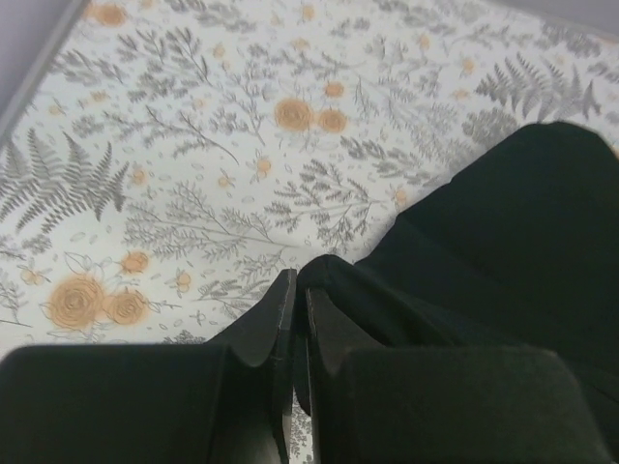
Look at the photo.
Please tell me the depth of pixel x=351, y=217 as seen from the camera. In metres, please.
0.365 metres

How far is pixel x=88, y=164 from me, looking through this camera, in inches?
13.7 inches

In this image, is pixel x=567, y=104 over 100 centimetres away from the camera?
no

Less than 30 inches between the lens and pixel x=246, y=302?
yes

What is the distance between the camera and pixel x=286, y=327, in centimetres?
10.0 centimetres

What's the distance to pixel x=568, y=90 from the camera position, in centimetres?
44.4 centimetres

